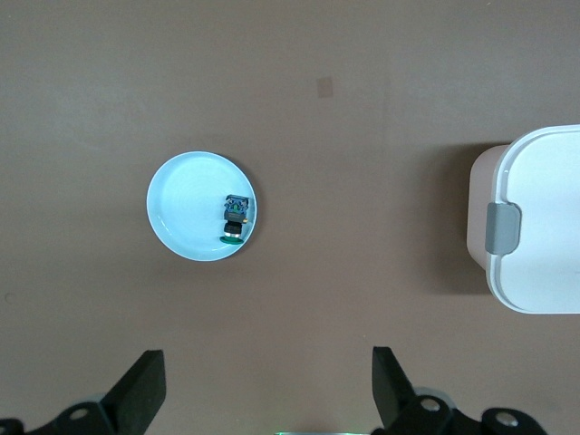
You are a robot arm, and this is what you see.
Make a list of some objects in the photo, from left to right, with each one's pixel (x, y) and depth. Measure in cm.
- light blue plate: [186, 197]; 59.4 cm
- small toy figure: [236, 207]; 56.9 cm
- white plastic container: [524, 219]; 41.8 cm

